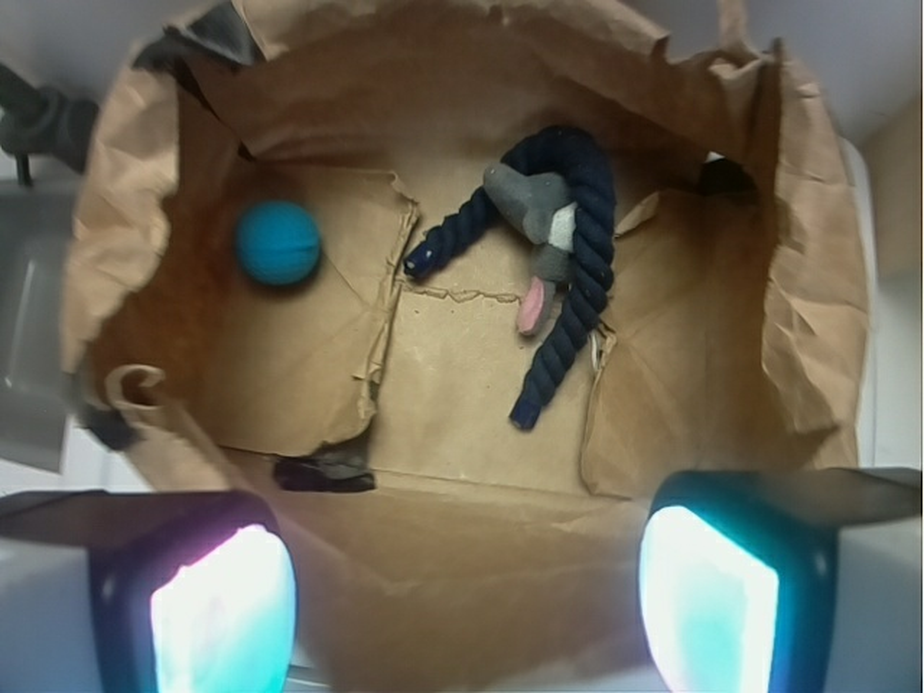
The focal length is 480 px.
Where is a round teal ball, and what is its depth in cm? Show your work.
Position in the image: (277, 234)
Opposite edges: (278, 201), (278, 285)
Size in the image = 285 - 201 = 84 px
True size ≈ 3.9 cm
Depth = focal length × true size / size in the image = 480 × 3.9 / 84 = 22.3 cm
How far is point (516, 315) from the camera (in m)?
0.240
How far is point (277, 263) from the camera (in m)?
0.218
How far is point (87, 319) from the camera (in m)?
0.126
